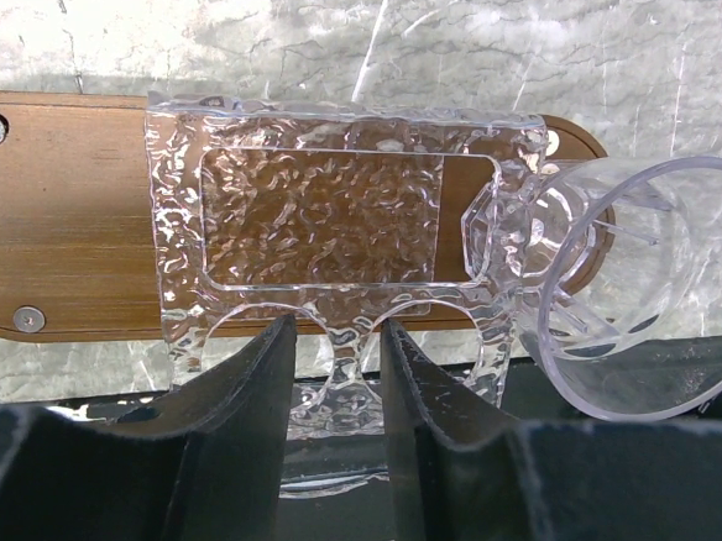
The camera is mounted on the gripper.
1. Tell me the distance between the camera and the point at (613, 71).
23.7 centimetres
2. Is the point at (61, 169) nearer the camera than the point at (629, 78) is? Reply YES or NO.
YES
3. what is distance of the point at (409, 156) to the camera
14.0 centimetres
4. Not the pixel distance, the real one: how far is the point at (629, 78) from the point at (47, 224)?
27.4 centimetres
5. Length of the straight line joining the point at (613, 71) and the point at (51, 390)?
32.1 centimetres
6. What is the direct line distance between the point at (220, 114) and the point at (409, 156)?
5.3 centimetres
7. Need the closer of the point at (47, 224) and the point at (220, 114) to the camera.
The point at (220, 114)
